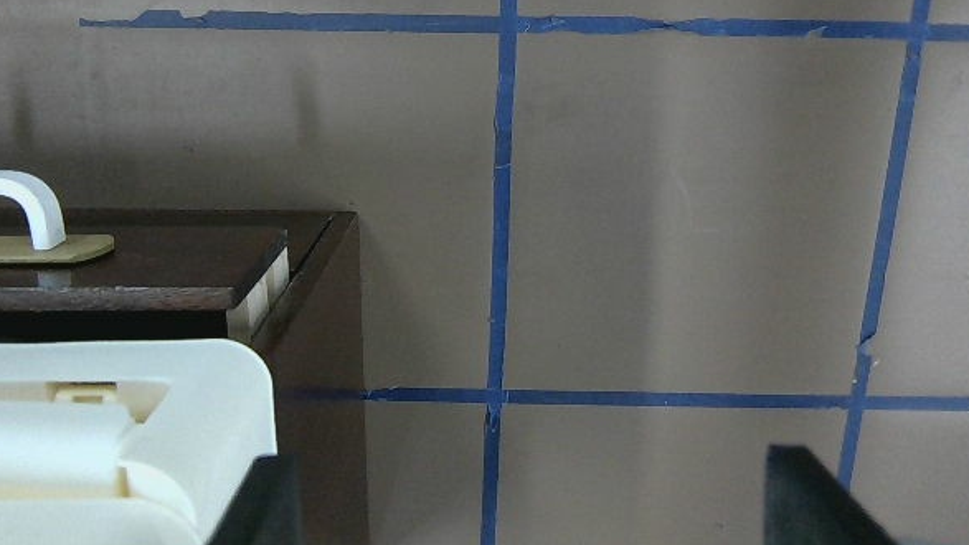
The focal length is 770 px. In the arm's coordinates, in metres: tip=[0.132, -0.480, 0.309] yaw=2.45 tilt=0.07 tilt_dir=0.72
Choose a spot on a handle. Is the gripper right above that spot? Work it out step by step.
Handle: at (15, 185)
Where the gripper would land: (495, 190)
Gap right in the image: about -0.217 m
Gap up in the image: about 0.030 m
Image right, in the arm's axes = (cos(yaw), sin(yaw)) = (cos(2.45), sin(2.45)) = (-0.770, 0.638)
Image up, in the arm's axes = (-sin(yaw), cos(yaw)) = (-0.638, -0.770)
Move = gap right * image right + gap up * image up = -0.217 * (-0.770, 0.638) + 0.030 * (-0.638, -0.770) = (0.148, -0.162) m
Target = tip + move = (0.132, -0.480) + (0.148, -0.162) = (0.280, -0.642) m
Distance to move = sqrt(0.148^2 + (-0.162)^2) = 0.219 m
Lined up (within 0.02 m)? 0.219 >= 0.02, so no
